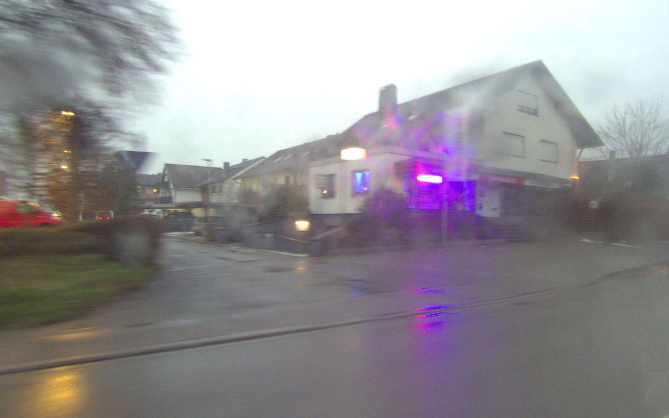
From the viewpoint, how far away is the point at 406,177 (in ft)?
69.9

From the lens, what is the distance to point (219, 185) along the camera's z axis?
81.4ft

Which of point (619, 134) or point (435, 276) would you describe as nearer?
point (435, 276)

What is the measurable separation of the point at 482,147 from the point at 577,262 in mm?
12674

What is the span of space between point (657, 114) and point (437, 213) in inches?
1031

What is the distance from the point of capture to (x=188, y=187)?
76926mm

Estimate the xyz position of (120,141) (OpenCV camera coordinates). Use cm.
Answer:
(-548, -165, 1046)

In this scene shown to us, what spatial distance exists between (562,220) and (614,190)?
126 inches

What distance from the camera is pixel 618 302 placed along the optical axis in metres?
7.63

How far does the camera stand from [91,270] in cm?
866

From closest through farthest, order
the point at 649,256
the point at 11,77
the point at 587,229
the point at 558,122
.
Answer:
1. the point at 11,77
2. the point at 649,256
3. the point at 587,229
4. the point at 558,122

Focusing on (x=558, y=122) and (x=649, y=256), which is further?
(x=558, y=122)

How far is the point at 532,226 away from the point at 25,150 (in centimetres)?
2480

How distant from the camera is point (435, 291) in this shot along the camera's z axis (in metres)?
8.34

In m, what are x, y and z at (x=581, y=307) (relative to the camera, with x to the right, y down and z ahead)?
(4.34, 1.68, 7.40)

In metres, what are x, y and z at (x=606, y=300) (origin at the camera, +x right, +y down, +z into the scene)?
(5.03, 1.63, 7.79)

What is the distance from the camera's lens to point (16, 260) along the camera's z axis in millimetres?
9355

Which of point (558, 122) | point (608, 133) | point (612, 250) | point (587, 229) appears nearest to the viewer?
point (612, 250)

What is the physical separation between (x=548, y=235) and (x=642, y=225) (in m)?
8.43

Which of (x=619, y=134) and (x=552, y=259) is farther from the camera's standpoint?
(x=619, y=134)

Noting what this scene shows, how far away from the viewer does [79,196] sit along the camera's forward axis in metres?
23.2

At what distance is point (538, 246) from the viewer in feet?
62.5

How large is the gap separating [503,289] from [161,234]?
27.5 ft
